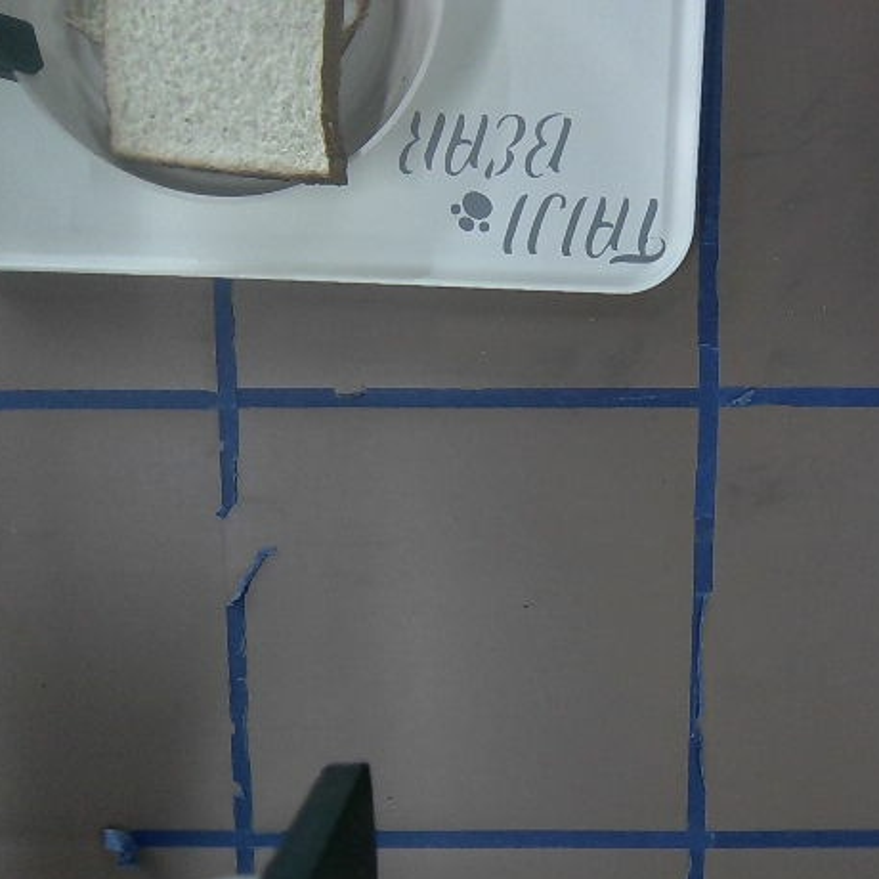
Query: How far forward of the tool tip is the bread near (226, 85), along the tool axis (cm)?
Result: 24.9 centimetres.
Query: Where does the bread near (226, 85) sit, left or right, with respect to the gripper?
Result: Left.
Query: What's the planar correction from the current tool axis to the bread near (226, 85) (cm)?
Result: Left: 16.3 centimetres, up: 19.4 centimetres.
